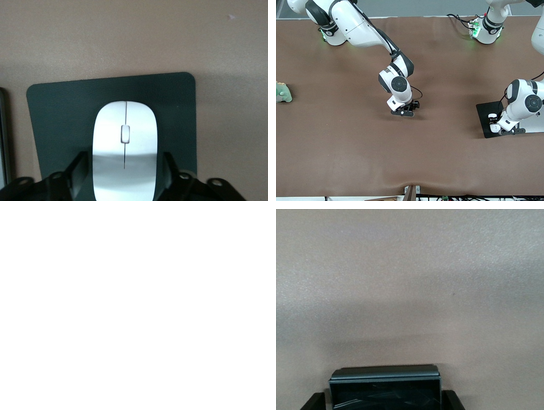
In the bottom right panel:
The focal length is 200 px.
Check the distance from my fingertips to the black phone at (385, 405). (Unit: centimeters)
3.9 centimeters
